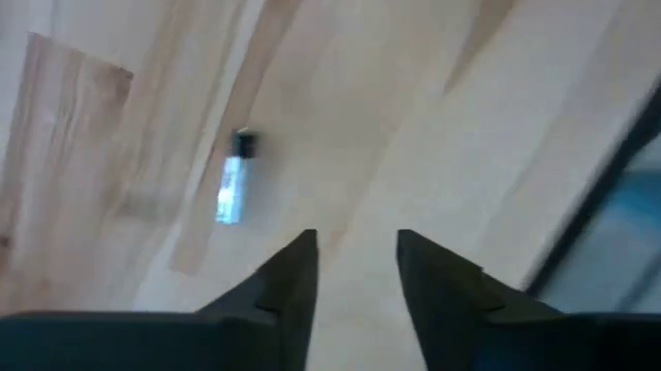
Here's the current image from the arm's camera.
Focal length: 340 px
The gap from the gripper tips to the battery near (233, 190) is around 10.0 centimetres.
